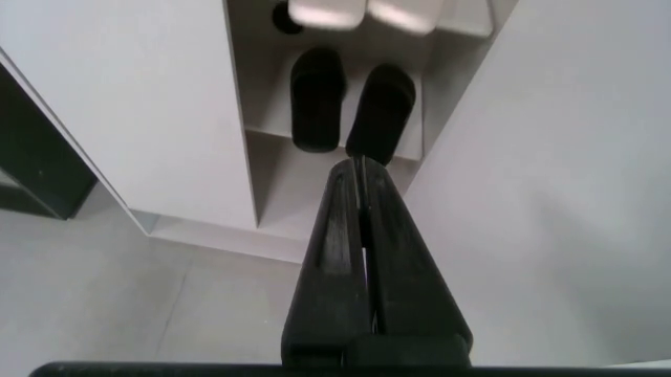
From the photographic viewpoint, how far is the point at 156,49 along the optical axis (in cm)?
33.0

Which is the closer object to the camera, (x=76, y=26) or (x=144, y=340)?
(x=76, y=26)

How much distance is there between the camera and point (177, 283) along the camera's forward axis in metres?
0.844

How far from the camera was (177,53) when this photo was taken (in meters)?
0.331

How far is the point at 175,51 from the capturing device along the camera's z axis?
0.329 m

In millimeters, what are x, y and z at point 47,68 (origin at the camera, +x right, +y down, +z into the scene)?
(-303, -126, 364)

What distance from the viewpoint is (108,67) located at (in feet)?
1.160

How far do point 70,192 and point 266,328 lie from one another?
1.756 ft

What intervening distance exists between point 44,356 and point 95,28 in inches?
31.06

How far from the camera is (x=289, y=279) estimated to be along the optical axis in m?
0.846

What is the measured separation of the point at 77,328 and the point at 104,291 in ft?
0.301

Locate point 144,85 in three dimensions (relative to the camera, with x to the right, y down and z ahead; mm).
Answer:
(-201, -109, 366)

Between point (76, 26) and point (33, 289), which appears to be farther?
point (33, 289)

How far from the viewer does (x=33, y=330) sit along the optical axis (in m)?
0.793

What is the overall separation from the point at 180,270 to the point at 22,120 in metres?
0.443

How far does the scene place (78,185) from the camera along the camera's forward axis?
30.58 inches

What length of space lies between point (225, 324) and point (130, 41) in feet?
2.188

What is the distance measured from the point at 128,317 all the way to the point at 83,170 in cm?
36.2

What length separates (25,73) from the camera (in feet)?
1.220

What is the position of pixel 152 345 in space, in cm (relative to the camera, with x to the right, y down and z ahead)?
(-40.9, 36.0, 77.7)

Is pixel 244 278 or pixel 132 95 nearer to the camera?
pixel 132 95
